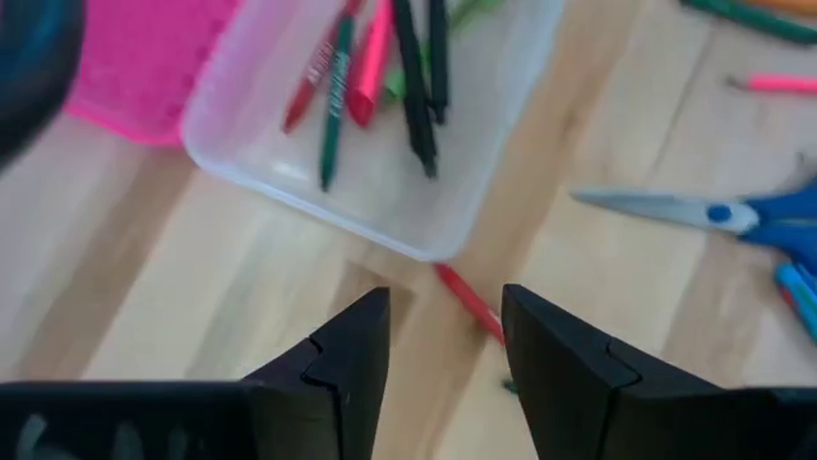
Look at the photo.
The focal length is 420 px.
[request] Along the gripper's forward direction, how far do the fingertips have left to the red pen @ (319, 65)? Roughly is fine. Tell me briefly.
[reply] Approx. 13 centimeters.
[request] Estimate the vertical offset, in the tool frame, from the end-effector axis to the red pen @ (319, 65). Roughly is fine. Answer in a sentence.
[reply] The gripper should go 6 centimeters up.
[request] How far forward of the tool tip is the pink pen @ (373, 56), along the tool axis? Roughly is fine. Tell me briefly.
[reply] 13 centimeters ahead.
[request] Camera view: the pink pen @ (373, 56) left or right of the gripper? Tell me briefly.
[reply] Left, as far as I can tell.
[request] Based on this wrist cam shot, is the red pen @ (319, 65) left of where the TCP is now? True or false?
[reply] true
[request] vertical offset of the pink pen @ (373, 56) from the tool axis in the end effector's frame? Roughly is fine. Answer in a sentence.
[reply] It's 7 centimeters up.
